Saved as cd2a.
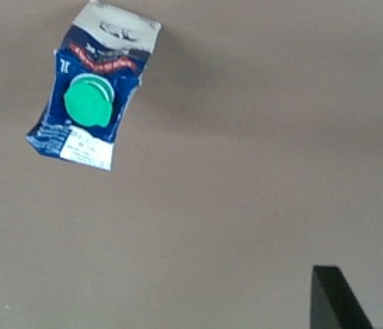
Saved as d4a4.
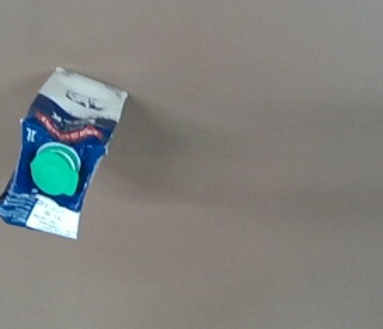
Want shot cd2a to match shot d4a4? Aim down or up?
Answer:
Up
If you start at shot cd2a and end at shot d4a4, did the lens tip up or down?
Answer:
Up
